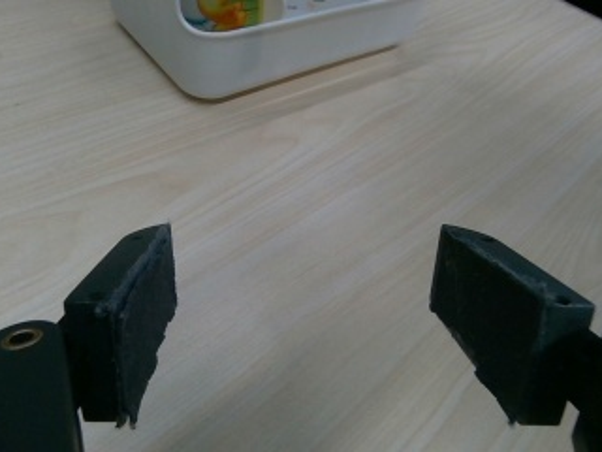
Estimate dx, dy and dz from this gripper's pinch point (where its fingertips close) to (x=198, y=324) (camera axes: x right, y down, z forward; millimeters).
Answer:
(-45, 35, 58)

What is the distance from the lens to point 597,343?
0.071m

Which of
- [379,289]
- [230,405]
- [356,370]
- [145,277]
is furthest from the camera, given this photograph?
[379,289]

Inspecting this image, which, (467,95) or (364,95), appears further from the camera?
(467,95)

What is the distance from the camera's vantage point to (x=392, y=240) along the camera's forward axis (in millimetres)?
224

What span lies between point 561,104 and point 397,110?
154 mm

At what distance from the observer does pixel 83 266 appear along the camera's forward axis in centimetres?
17.5

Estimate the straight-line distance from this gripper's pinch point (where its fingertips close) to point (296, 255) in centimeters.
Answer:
9.0

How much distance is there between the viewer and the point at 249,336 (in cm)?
17.4

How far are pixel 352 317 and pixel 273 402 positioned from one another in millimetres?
53

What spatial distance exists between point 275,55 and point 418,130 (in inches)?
4.33

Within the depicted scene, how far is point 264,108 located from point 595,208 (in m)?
0.224

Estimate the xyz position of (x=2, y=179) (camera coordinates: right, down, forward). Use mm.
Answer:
(-149, -23, 192)

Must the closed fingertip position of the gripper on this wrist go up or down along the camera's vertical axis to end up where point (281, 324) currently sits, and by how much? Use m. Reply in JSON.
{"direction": "down", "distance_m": 0.036}

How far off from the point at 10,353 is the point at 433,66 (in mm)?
359

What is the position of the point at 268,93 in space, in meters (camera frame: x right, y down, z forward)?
(-0.023, -0.091, 0.279)

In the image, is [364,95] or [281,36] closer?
[281,36]

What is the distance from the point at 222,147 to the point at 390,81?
15.4 cm

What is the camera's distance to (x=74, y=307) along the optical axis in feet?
0.204

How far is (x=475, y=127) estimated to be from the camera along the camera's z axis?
30.5 centimetres

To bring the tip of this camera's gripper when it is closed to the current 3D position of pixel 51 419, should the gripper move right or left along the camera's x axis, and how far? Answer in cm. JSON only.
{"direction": "left", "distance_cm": 3.1}

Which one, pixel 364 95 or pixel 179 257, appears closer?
pixel 179 257

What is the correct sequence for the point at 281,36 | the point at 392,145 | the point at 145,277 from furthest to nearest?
the point at 392,145
the point at 281,36
the point at 145,277

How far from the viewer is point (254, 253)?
0.655 ft

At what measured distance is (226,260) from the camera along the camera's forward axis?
0.194 meters

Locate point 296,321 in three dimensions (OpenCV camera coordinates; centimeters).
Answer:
(-0.2, 4.2, 18.3)

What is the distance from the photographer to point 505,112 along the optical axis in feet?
1.069
